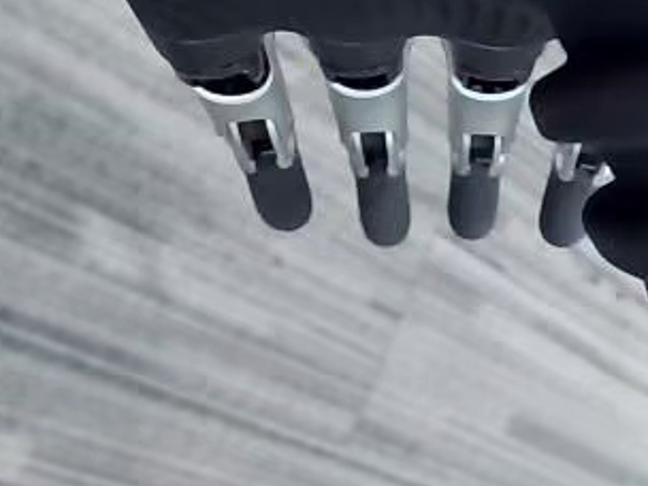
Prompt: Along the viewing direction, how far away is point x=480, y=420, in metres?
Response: The distance from the camera to point x=480, y=420 is 0.749 m.

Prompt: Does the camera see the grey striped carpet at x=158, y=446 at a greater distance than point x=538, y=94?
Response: Yes

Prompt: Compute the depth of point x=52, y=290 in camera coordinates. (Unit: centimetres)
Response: The estimated depth of point x=52, y=290 from the camera is 57.9 cm.

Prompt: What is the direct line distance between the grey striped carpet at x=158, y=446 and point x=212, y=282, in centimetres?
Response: Measured point to point, the grey striped carpet at x=158, y=446 and point x=212, y=282 are 15.9 cm apart.

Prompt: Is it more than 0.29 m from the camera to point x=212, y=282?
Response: Yes

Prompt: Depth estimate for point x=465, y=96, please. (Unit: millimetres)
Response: The z-distance from the camera to point x=465, y=96 is 142 mm.

